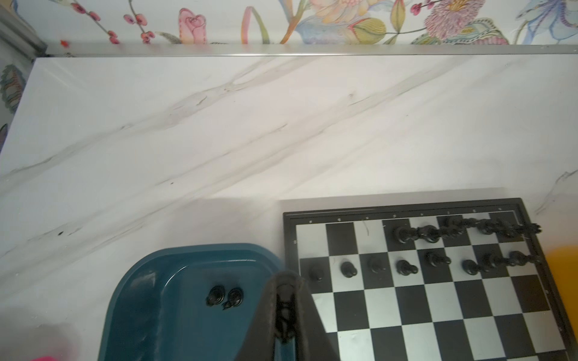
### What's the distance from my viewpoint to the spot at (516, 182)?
It's about 29.6 centimetres away.

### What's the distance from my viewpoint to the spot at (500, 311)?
It's about 22.8 centimetres away.

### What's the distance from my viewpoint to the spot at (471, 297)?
It's about 23.1 centimetres away.

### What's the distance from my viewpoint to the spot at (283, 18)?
It's about 34.4 centimetres away.

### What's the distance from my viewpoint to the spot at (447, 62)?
It's about 35.8 centimetres away.

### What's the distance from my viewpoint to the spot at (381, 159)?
It's about 29.9 centimetres away.

